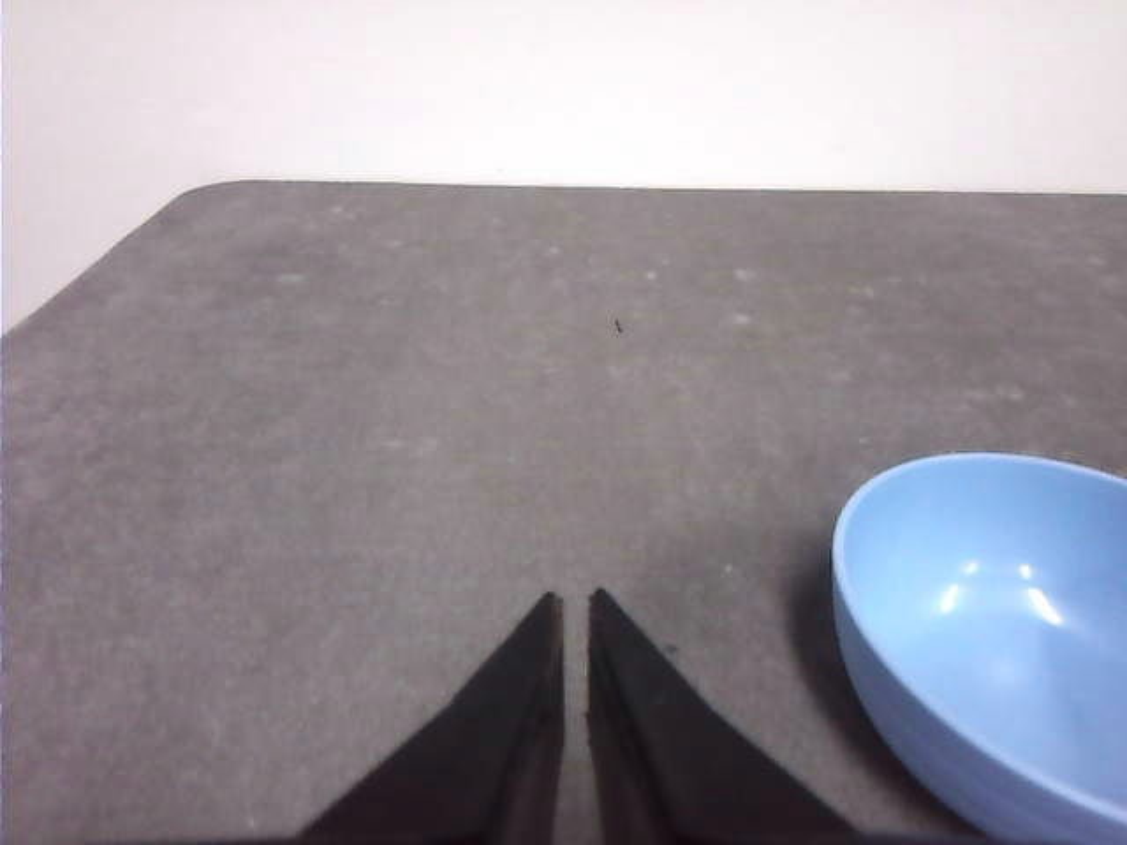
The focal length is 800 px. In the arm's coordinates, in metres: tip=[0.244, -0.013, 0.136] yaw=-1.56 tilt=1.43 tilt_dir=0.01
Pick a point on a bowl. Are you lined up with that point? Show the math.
Bowl: pixel (995, 624)
Where the gripper would land if lowered vertically: below the picture
Gap right in the picture ≈ 0.142 m
Gap up in the picture ≈ 0.113 m
Picture right, in the arm's axes = (cos(yaw), sin(yaw)) = (cos(-1.56), sin(-1.56)) = (0.011, -1.000)
Picture up, in the arm's axes = (-sin(yaw), cos(yaw)) = (1.000, 0.011)
Move = gap right * picture right + gap up * picture up = 0.142 * (0.011, -1.000) + 0.113 * (1.000, 0.011) = (0.115, -0.141) m
Target = tip + move = (0.244, -0.013) + (0.115, -0.141) = (0.359, -0.154) m
Distance to move = sqrt(0.115^2 + (-0.141)^2) = 0.182 m
Lined up (within 0.02 m)? 0.182 >= 0.02, so no
